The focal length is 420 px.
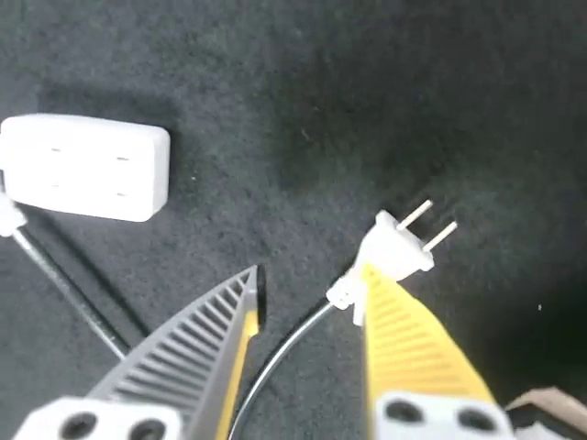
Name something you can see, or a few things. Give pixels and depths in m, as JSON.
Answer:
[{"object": "loose plug", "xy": [396, 246], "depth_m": 0.144}]

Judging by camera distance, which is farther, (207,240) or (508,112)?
(207,240)

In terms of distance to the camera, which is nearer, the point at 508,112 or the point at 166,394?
the point at 166,394

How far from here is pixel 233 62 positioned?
138 mm

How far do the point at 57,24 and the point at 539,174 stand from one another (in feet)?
0.56

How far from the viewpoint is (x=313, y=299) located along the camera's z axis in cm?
16.3

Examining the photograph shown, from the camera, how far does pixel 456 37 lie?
0.426ft

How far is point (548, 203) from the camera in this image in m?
0.14

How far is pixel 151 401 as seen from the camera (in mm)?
78

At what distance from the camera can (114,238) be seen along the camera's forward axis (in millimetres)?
163

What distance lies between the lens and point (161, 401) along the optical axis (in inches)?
3.09

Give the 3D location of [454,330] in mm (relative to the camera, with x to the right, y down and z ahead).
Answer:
(66, 45, 163)

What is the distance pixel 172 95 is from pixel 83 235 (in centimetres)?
6.6

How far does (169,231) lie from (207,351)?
0.08 m

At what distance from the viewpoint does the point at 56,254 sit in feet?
0.55

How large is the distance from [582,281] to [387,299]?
91 millimetres

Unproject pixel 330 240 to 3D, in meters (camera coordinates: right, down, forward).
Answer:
(0.017, 0.009, 0.155)

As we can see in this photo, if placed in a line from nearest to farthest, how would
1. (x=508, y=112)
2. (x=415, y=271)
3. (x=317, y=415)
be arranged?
(x=508, y=112) < (x=415, y=271) < (x=317, y=415)
